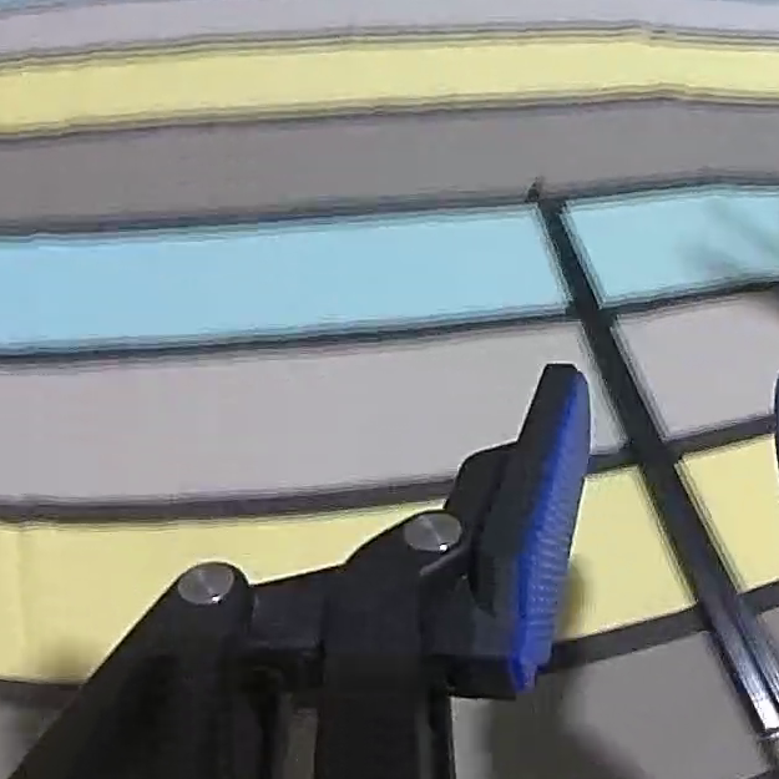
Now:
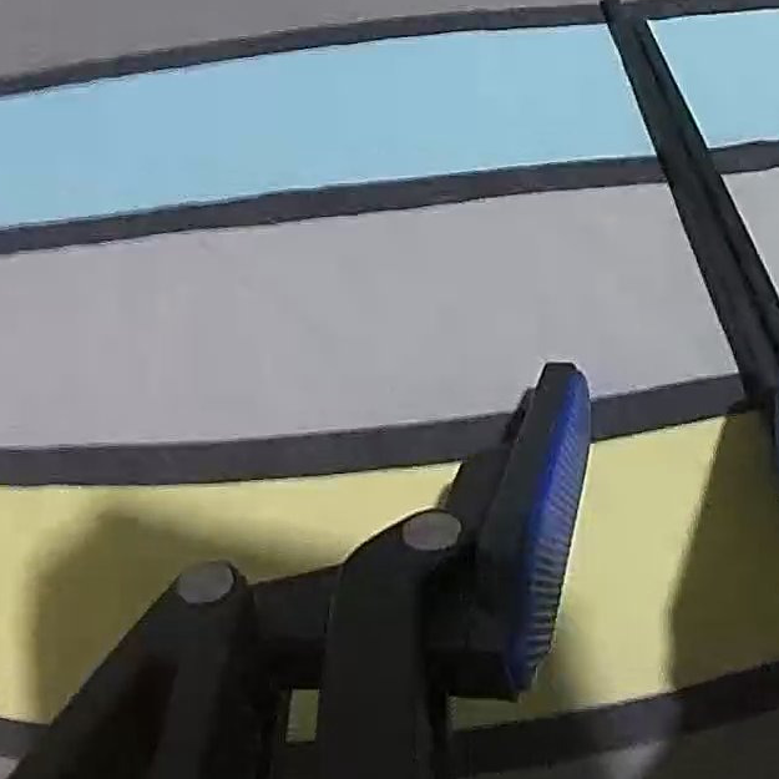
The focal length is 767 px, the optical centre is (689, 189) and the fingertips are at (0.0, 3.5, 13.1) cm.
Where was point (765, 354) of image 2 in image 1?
[646, 432]
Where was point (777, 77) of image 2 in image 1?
[653, 250]
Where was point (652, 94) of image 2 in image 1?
[568, 257]
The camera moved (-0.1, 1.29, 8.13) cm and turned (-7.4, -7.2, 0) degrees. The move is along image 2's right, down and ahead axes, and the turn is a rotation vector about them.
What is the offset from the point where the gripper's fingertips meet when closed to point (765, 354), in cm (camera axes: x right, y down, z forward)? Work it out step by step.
Match in image 1: (646, 432)
Lens distortion: too large to triangulate
Estimated depth ≈ 13.7 cm
Right of the camera = (x − centre x) × depth / focal length = (765 − 689) × 13.7 / 767 = 1.4 cm
Down from the camera = (y − centre y) × depth / focal length = (354 − 189) × 13.7 / 767 = 2.9 cm
Offset = (right, down, depth) − fingertips = (1.4, 2.9, 13.7) − (0.0, 3.5, 13.1) = (1.4, -0.6, 0.6) cm
Would closing now pinch that exact spot? maybe
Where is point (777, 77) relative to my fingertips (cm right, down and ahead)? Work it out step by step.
Match in image 1: (653, 250)
Lens distortion: small
Corrected for the turn = (653, 250) rotated by (7.4, 7.2, 0) degrees = (750, 151)
Shift in y = 151 − 77 = 74 px
Pixels from centre = 151 − 189 = -38 px
Depth = (focal length × move down − pixels from centre × move ahead) / shift = (767 × 1.29 − (-38) × 8.13) / 74 = (989.43 − (-308.94)) / 74 = 1298.37 / 74 = 17.5 cm
Right of the camera = (x − centre x) × depth / focal length = (777 − 689) × 17.5 / 767 = 2.0 cm
Down from the camera = (y − centre y) × depth / focal length = (77 − 189) × 17.5 / 767 = -2.6 cm
Offset = (right, down, depth) − fingertips = (2.0, -2.6, 17.5) − (0.0, 3.5, 13.1) = (2.0, -6.1, 4.4) cm
Would closing now pinch that exact spot? no
